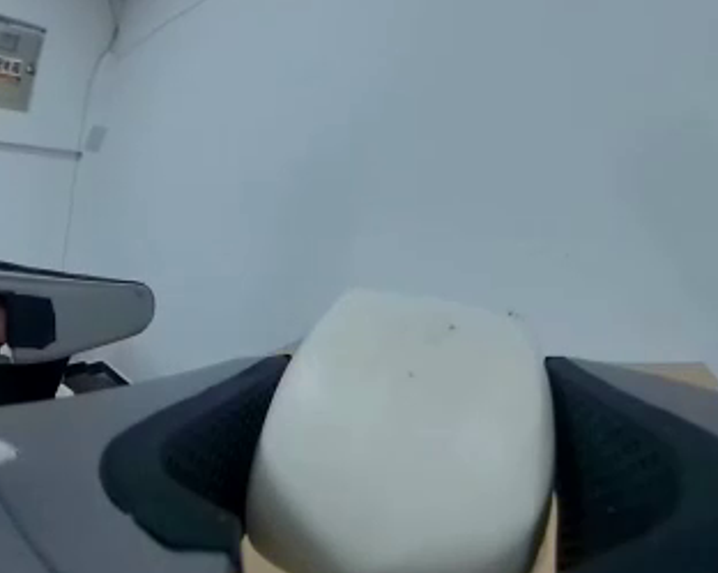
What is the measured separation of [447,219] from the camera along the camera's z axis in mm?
798

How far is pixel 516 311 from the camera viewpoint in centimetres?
75.5

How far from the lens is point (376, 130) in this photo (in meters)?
0.85

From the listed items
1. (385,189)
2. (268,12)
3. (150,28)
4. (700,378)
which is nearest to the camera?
(700,378)

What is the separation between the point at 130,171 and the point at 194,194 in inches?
24.98

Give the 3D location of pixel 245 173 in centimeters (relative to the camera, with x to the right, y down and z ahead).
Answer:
(-39.5, -36.5, 113.3)

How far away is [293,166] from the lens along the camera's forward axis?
101.6 centimetres

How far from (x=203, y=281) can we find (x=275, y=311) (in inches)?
15.07

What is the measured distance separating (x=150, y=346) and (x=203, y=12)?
1542mm

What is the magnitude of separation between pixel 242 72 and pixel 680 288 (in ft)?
4.77

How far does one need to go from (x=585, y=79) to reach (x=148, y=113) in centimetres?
181.4

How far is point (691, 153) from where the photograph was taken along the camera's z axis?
0.48 metres

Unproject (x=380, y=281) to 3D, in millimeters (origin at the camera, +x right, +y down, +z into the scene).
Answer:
(56, -11, 923)

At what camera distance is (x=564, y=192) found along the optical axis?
64.4 centimetres

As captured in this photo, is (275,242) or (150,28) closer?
(275,242)

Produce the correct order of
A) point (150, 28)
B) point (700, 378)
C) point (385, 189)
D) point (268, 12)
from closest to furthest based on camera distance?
point (700, 378) → point (385, 189) → point (268, 12) → point (150, 28)

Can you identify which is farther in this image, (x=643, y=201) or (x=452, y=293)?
(x=452, y=293)

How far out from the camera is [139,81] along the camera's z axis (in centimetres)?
150.4

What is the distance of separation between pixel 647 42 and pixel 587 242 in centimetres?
47.9

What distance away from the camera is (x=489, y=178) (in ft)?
2.38

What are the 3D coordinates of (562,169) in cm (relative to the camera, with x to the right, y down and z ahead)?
(43.7, -23.9, 63.5)

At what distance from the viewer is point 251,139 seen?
1096mm

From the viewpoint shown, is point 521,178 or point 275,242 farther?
point 275,242
